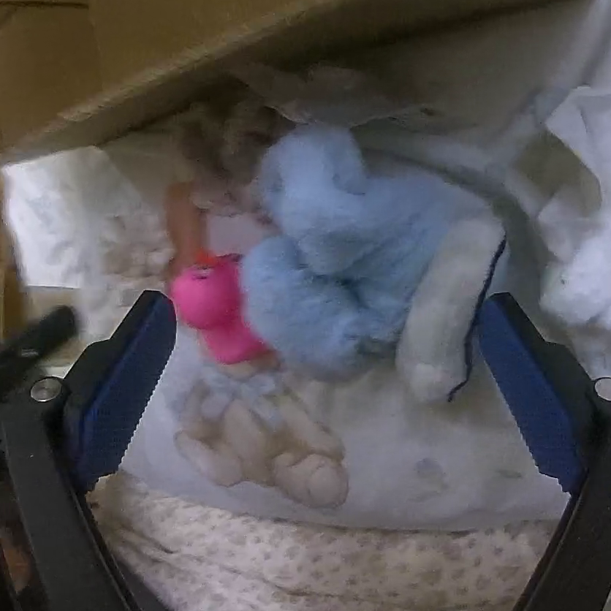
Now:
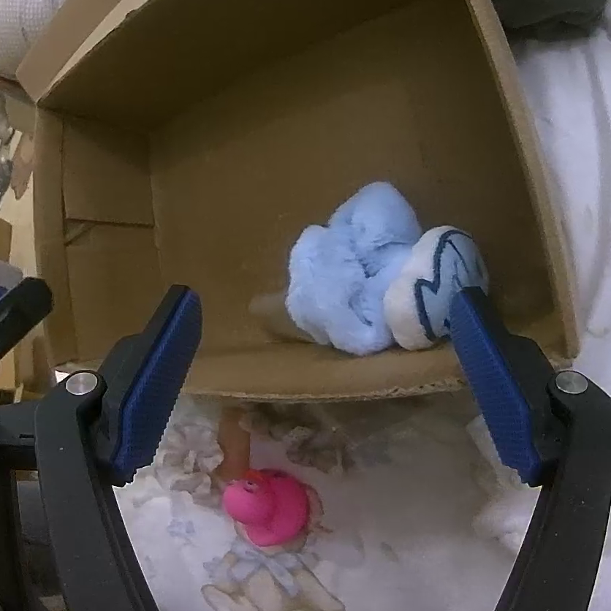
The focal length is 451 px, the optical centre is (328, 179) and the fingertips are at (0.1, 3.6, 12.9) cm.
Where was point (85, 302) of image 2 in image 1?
[7, 82]
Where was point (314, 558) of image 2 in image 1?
[297, 376]
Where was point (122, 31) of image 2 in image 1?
out of view
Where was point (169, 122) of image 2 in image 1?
out of view
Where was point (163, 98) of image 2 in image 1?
out of view
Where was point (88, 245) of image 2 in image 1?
[10, 27]
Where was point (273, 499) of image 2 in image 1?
[232, 289]
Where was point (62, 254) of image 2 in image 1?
out of view
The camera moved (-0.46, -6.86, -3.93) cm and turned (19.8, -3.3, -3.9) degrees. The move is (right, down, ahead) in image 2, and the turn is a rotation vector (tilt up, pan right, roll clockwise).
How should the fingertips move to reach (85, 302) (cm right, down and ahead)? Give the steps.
Match in image 1: (7, 82)
Lens distortion: too large to triangulate
Estimated depth: about 26.0 cm
Right of the camera: about -16.2 cm
Down from the camera: about 8.2 cm
Offset = (right, down, depth) - fingertips = (-16.2, 8.2, 26.0) - (0.1, 3.6, 12.9) = (-16.3, 4.6, 13.1) cm
Is that point where the fingertips would close? no
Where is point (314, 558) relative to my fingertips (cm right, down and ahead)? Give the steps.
Match in image 1: (297, 376)
Lens distortion: too large to triangulate
Estimated depth: about 18.6 cm
Right of the camera: about -0.8 cm
Down from the camera: about 21.3 cm
Offset = (right, down, depth) - fingertips = (-0.8, 21.3, 18.6) - (0.1, 3.6, 12.9) = (-0.9, 17.7, 5.7) cm
Is that point where the fingertips would close? no
